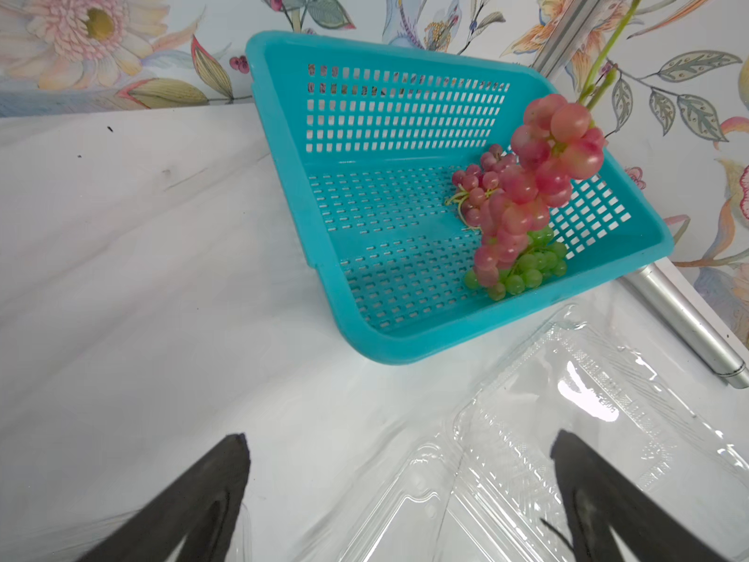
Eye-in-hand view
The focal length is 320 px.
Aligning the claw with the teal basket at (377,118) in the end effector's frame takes 2.7cm left and 7.5cm up.
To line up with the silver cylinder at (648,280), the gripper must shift right.
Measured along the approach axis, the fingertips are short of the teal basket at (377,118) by 30.3cm.
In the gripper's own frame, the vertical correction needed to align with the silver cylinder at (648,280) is 9.8cm down.
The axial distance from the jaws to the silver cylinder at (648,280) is 28.9cm.
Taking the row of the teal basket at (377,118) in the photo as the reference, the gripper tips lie below it.
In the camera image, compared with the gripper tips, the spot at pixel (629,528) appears lower.
